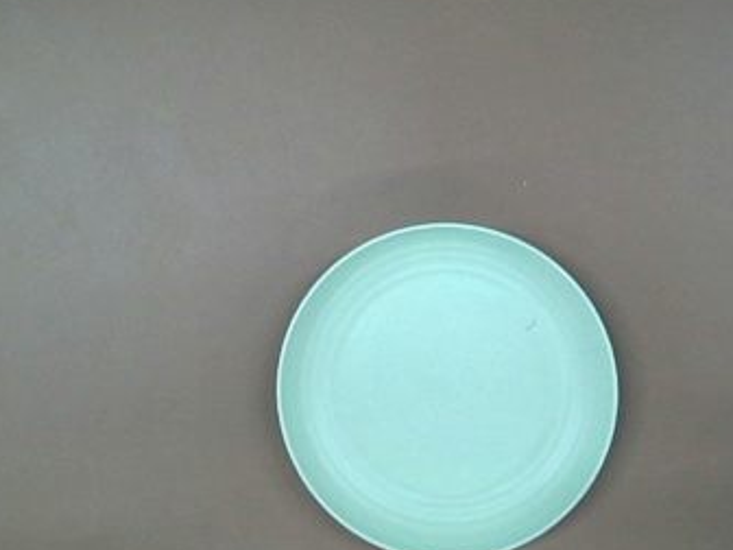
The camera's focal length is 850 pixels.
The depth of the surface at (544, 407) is 56.6 centimetres.
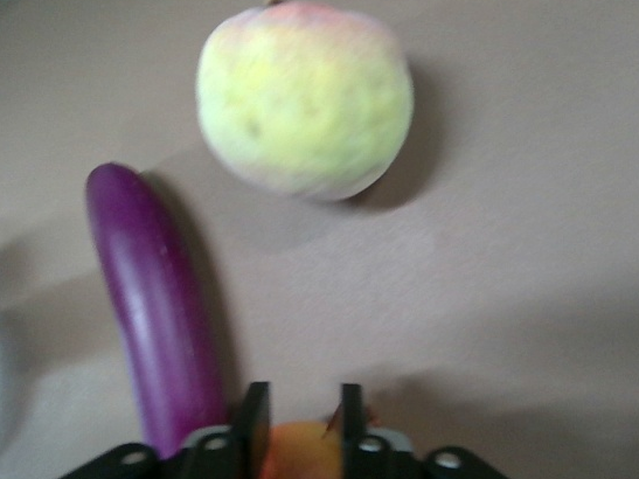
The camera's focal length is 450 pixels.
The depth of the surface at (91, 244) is 26.9 centimetres.
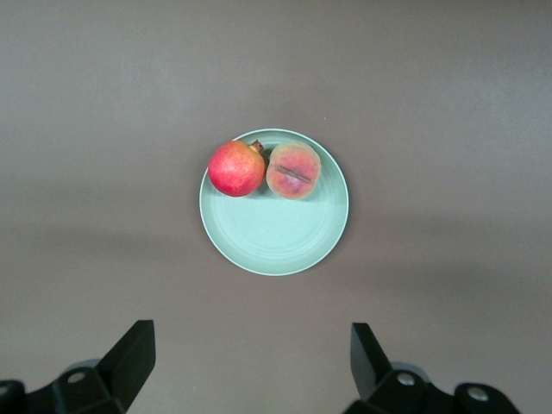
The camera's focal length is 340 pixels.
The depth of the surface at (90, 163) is 54.2 centimetres.
